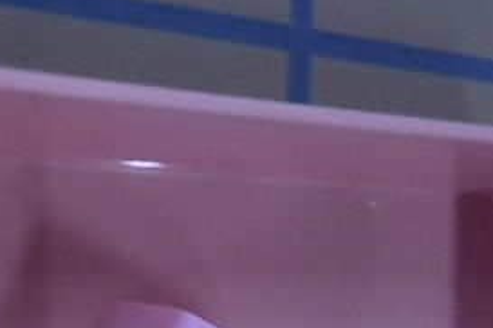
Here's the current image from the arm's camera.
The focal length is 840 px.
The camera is 11.3 in above the table.
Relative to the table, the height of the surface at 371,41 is 0.0 in.
